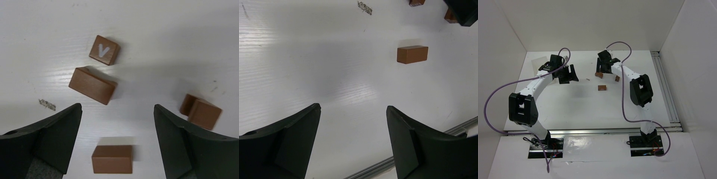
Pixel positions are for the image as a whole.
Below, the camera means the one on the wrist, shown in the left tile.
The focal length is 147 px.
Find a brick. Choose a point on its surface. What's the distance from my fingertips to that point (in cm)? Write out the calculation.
Where the fingertips would meet: pixel (117, 107), depth ≈ 14.9 cm
Brick: pixel (112, 159), depth ≈ 21.1 cm
Forward = object depth - fingertip depth = 21.1 - 14.9 = 6.2 cm
Right of the fingertips ≈ -0.9 cm
Down from the fingertips ≈ 8.4 cm
Distance = sqrt(forward^2 + right^2 + down^2) = sqrt(6.2^2 + (-0.9)^2 + 8.4^2) = 10.5 cm
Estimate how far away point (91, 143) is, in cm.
24.3
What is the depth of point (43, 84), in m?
0.234
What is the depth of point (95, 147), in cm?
24.4
